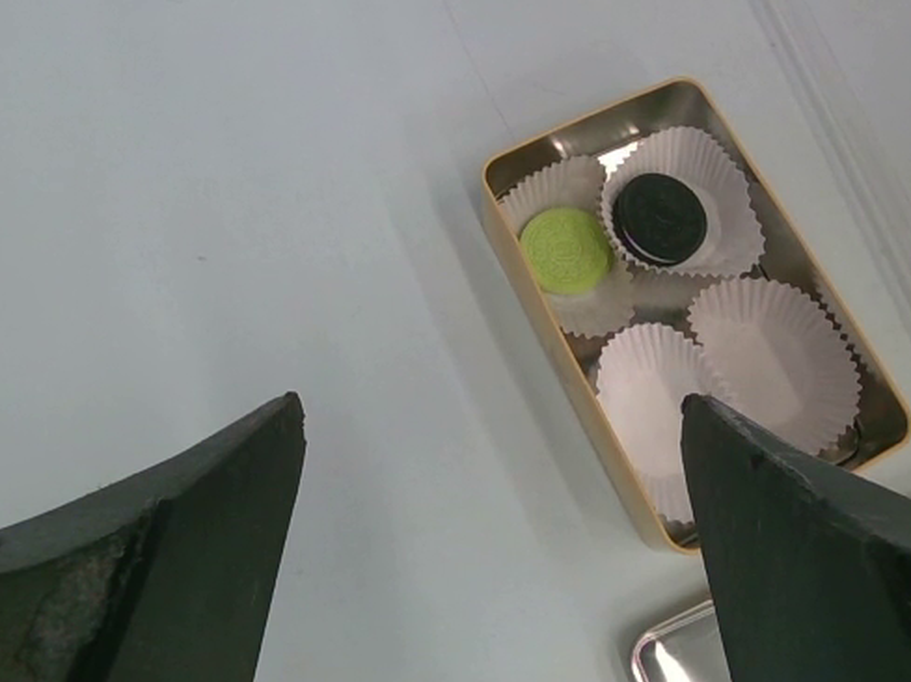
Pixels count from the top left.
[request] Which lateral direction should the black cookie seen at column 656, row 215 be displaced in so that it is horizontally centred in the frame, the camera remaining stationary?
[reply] left
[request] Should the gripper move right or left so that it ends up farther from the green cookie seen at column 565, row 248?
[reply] left
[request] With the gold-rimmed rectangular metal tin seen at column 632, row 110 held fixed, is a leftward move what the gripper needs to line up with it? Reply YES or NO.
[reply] NO
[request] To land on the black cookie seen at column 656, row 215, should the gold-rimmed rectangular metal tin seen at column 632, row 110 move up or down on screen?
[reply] down
